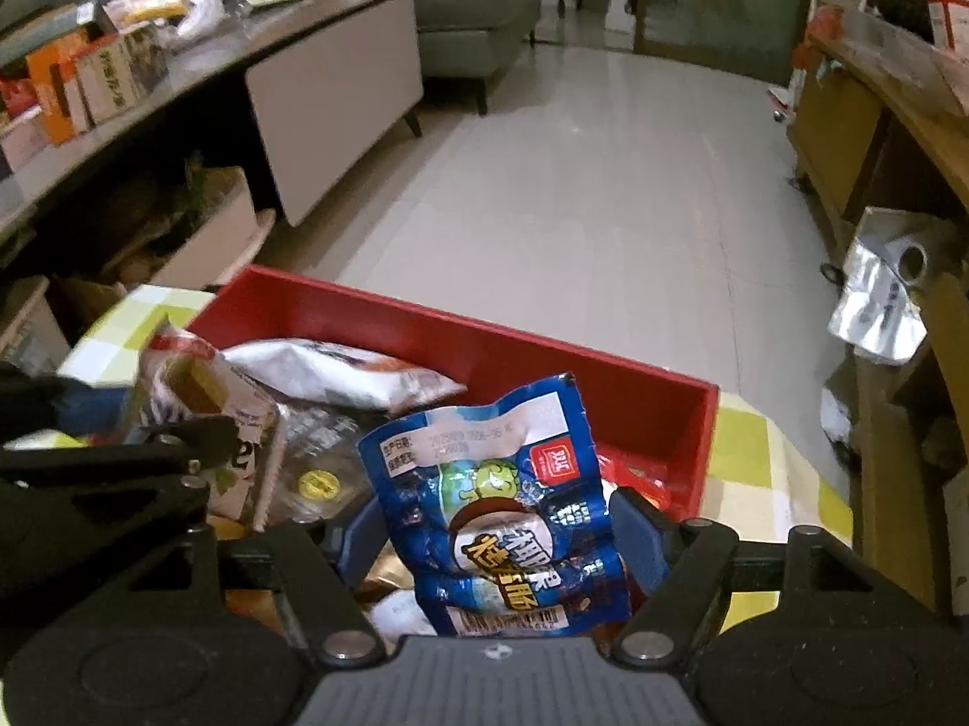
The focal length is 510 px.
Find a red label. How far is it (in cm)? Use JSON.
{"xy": [555, 461], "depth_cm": 13.1}
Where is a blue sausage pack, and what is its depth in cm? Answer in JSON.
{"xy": [491, 495], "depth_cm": 13.1}
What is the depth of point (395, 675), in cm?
5.1
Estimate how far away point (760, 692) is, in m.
0.043
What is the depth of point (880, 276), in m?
0.515
